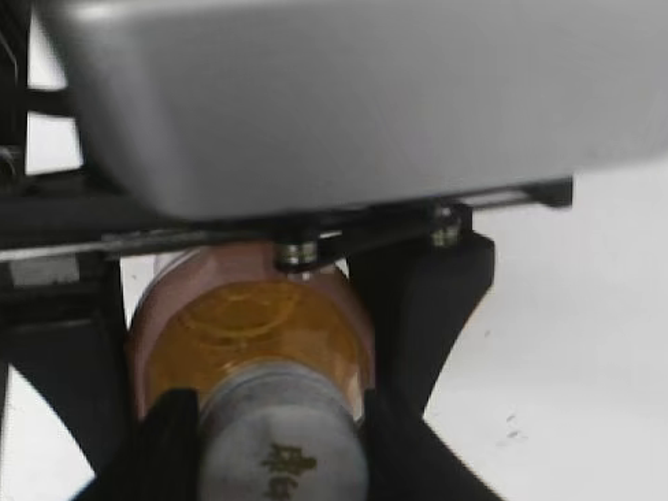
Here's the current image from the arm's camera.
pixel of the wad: Can't see any wad
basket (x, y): Not visible
